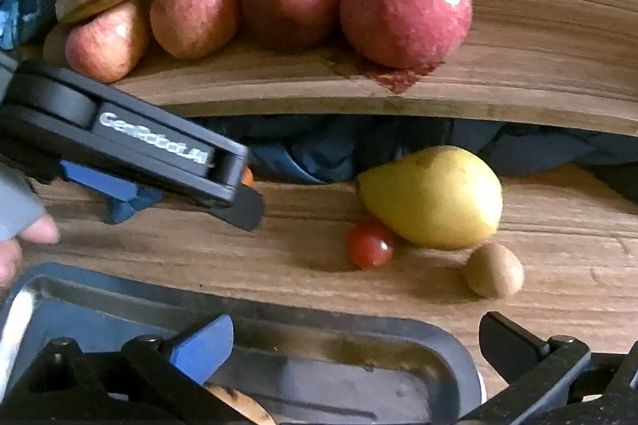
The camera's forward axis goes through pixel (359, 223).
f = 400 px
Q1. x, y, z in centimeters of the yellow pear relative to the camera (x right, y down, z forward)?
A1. [3.5, -1.1, 18.2]

